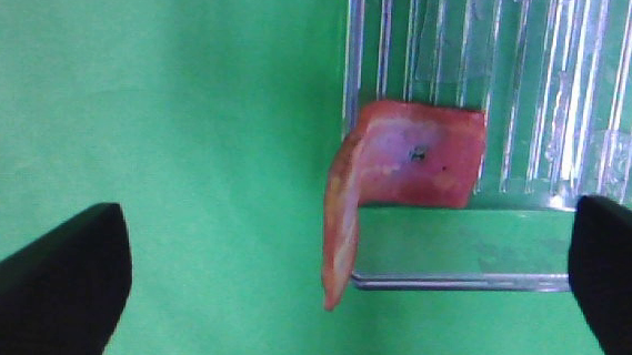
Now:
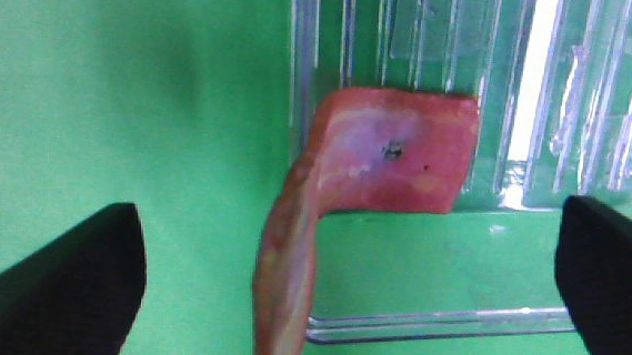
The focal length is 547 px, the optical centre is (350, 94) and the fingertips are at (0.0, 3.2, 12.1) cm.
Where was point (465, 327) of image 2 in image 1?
[475, 284]
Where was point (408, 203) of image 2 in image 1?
[430, 198]
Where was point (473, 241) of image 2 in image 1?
[482, 228]
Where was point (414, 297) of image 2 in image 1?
[435, 263]
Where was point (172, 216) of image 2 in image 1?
[244, 205]
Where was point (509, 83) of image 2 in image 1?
[509, 102]
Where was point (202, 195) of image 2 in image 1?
[269, 188]
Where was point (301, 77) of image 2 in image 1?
[347, 94]
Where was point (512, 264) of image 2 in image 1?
[513, 245]
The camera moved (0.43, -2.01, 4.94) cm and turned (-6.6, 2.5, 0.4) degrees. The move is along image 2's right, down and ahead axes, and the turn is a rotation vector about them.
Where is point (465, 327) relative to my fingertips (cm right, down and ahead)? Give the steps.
Match in image 1: (475, 284)
Lens distortion: small
Corrected for the turn = (475, 284) rotated by (6.6, -2.5, -0.4) degrees = (448, 214)
Shift in y = 214 - 327 = -113 px
Pixels from centre = 214 - 94 = 120 px
Depth = (focal length · move down - pixels from centre · move ahead) / shift = (547 · (-2.01) - 120 · 4.94) / (-113) = (-1099.47 - 592.8) / (-113) = -1692.27 / (-113) = 15.0 cm
Right of the camera = (x - centre x) · depth / focal length = (465 - 350) · 15.0 / 547 = 3.2 cm
Down from the camera = (y - centre y) · depth / focal length = (327 - 94) · 15.0 / 547 = 6.4 cm
From the fingertips = (right, down, depth) - fingertips = (3.2, 6.4, 15.0) - (0.0, 3.2, 12.1) = (3.2, 3.2, 2.9) cm
Between the fingers? no
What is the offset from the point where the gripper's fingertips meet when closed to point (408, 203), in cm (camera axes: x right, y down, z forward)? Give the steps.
Match in image 1: (430, 198)
Lens distortion: small
Corrected for the turn = (430, 198) rotated by (6.6, -2.5, -0.4) degrees = (405, 133)
Shift in y = 133 - 203 = -70 px
Pixels from centre = 133 - 94 = 39 px
Depth = (focal length · move down - pixels from centre · move ahead) / shift = (547 · (-2.01) - 39 · 4.94) / (-70) = (-1099.47 - 192.66) / (-70) = -1292.13 / (-70) = 18.5 cm
Right of the camera = (x - centre x) · depth / focal length = (408 - 350) · 18.5 / 547 = 2.0 cm
Down from the camera = (y - centre y) · depth / focal length = (203 - 94) · 18.5 / 547 = 3.7 cm
From the fingertips = (right, down, depth) - fingertips = (2.0, 3.7, 18.5) - (0.0, 3.2, 12.1) = (2.0, 0.5, 6.4) cm
Between the fingers? no
